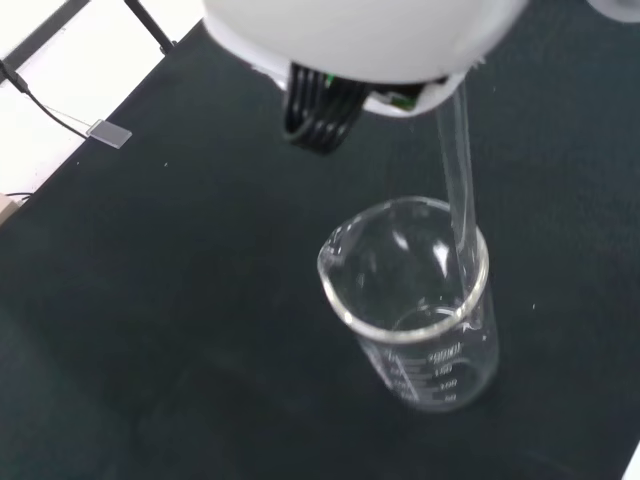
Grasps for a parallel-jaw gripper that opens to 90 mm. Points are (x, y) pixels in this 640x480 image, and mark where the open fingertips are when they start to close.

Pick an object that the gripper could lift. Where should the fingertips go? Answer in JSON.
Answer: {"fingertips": [[311, 275], [501, 240]]}

